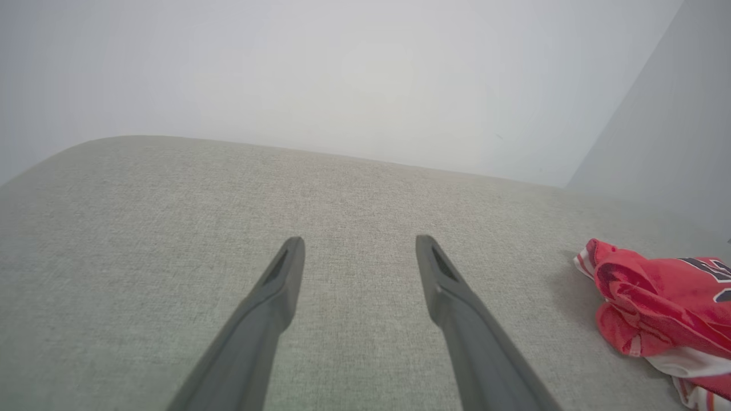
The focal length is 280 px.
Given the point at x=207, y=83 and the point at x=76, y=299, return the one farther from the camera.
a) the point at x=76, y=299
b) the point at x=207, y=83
b) the point at x=207, y=83
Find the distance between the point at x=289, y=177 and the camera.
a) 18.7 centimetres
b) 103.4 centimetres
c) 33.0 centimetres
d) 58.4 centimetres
c) 33.0 centimetres
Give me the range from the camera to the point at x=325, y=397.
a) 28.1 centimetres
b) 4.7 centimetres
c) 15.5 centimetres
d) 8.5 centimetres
c) 15.5 centimetres
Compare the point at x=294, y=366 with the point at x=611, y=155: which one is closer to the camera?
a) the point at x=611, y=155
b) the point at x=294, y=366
b) the point at x=294, y=366
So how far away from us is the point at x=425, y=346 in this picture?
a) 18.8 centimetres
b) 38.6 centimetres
a) 18.8 centimetres
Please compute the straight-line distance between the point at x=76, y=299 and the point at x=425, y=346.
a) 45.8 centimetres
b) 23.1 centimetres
b) 23.1 centimetres
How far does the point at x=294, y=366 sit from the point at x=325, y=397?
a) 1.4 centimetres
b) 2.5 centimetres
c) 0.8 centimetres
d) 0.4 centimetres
b) 2.5 centimetres
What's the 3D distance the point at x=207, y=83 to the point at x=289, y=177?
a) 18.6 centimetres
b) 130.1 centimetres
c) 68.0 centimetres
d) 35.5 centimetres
d) 35.5 centimetres
